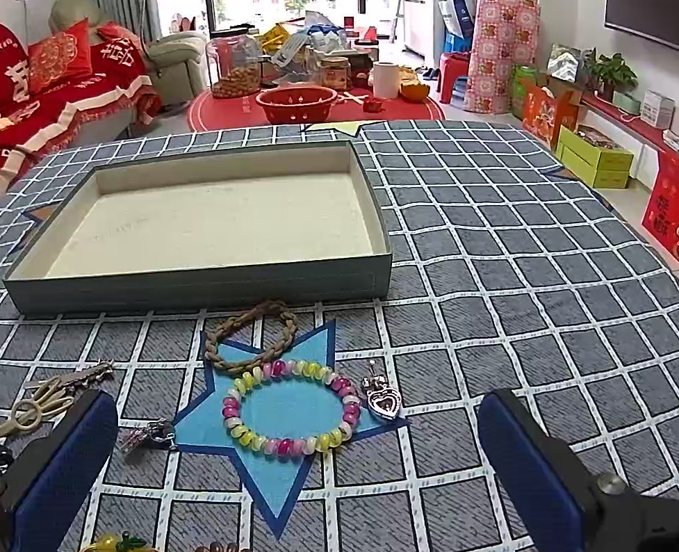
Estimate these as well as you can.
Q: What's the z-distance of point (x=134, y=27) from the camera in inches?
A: 105.8 inches
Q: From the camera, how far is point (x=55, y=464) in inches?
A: 2.5 inches
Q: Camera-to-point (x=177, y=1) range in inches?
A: 133.5 inches
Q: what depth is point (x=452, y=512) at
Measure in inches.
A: 6.8 inches
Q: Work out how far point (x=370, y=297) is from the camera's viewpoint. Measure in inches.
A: 11.5 inches
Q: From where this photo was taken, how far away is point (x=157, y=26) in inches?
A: 109.0 inches
